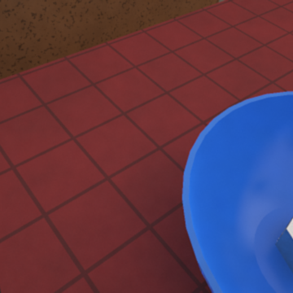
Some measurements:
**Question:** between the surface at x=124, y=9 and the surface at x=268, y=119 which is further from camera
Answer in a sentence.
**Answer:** For the surface at x=124, y=9 versus the surface at x=268, y=119, the deeper object is the surface at x=124, y=9.

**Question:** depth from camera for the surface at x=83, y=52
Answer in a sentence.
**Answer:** In camera coordinates, the surface at x=83, y=52 has a depth of 0.328 m.

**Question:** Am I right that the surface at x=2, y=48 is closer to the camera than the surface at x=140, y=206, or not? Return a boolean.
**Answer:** False

